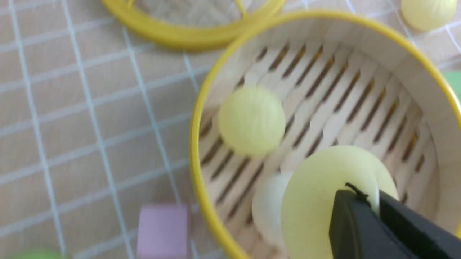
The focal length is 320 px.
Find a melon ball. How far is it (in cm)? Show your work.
Location: (252, 114)
Opposite edges: (251, 86), (251, 155)
Size in pixels = 155 - 86 = 69 px
Real size: about 5.5 cm
Depth = focal length * real size / size in pixels = 320 * 5.5 / 69 = 25.5 cm
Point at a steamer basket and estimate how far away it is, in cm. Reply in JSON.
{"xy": [364, 92], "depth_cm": 30.8}
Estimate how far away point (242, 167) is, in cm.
26.6
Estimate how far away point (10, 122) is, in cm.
28.8
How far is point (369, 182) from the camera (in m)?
0.107
